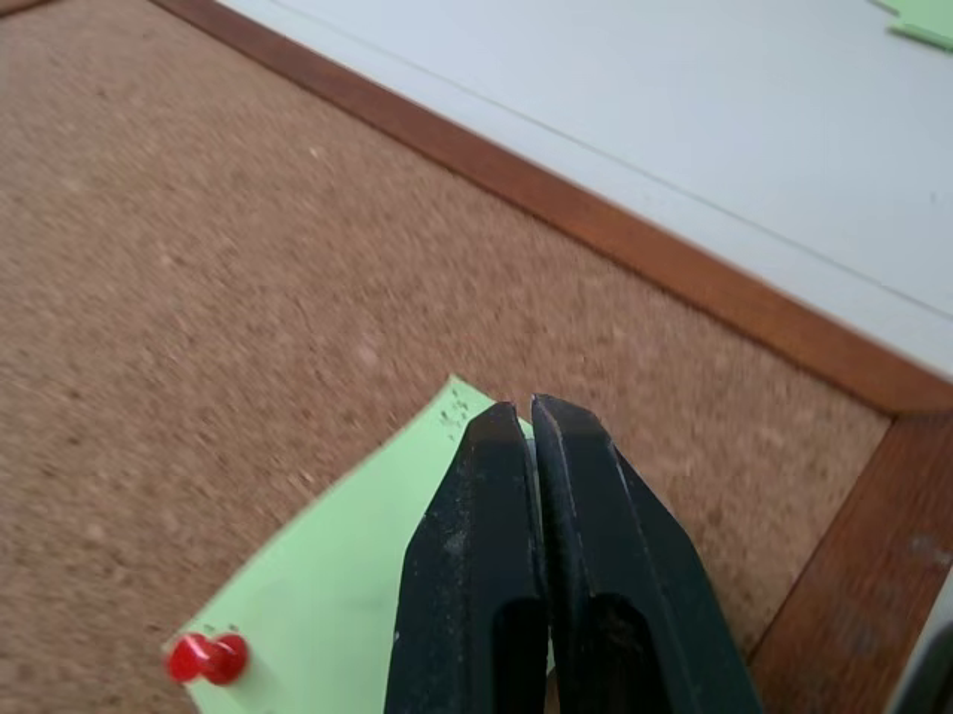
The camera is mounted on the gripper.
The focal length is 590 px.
Prompt: Looking at this photo, what's the depth of the red pushpin near (206, 658)? Measure in centimetres. No need to be exact.
Response: Roughly 9 cm.

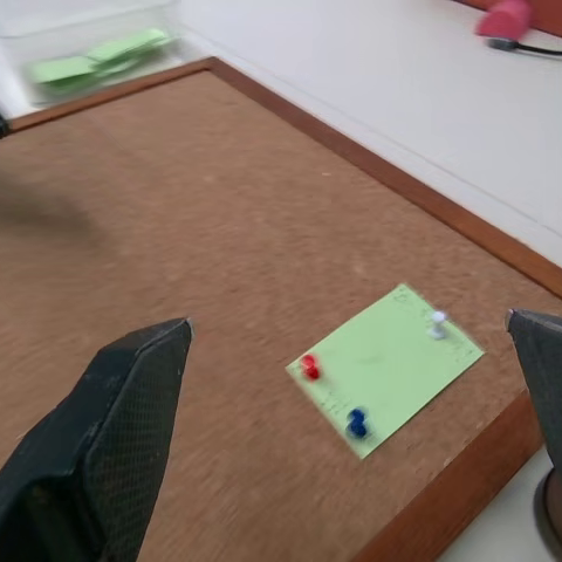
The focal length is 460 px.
Prompt: Looking at this photo, what's the depth of the pinned green note near (389, 363)? Measure in centimetres. No need to be exact.
Response: Roughly 20 cm.

